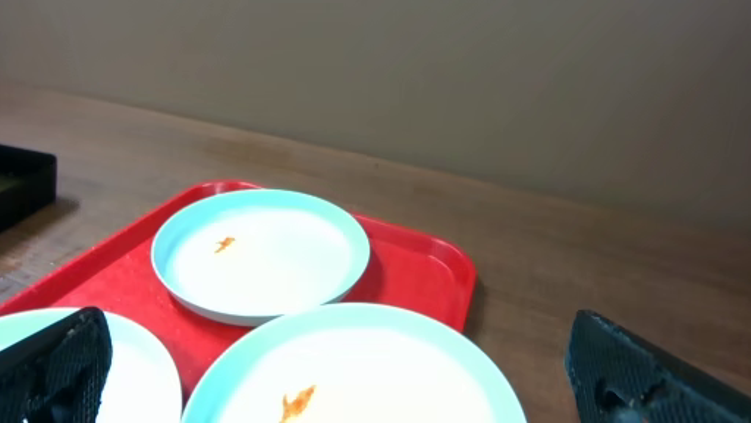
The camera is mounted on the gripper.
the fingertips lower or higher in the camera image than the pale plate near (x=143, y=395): Higher.
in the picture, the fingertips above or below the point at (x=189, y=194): Below.
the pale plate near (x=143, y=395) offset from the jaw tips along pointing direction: 123 mm.
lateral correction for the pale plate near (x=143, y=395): Left.
